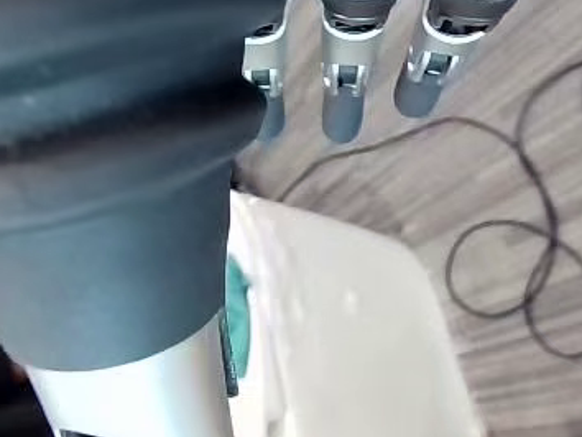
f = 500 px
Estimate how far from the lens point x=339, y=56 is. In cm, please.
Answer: 15.7 centimetres
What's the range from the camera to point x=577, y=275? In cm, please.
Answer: 71.6 centimetres
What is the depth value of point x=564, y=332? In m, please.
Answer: 0.726 metres
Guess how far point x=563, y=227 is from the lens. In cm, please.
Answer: 73.5 centimetres
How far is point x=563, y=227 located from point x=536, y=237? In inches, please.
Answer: 1.6 inches
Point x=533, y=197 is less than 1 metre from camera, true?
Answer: Yes
